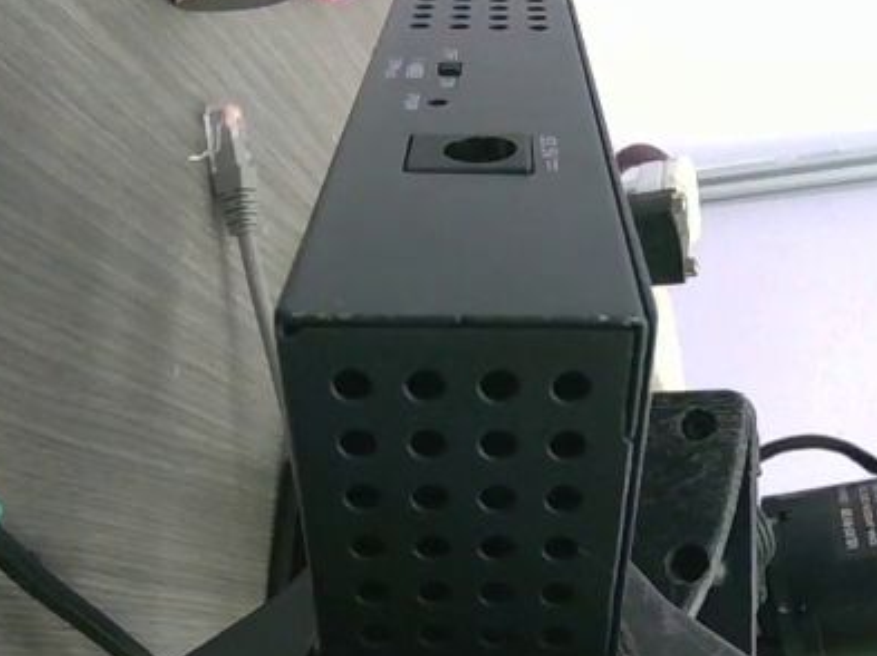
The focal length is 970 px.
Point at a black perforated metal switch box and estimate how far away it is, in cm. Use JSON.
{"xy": [465, 306], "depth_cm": 6.5}
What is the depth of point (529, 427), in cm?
6.8
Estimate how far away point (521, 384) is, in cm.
6.7
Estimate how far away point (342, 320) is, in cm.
6.4
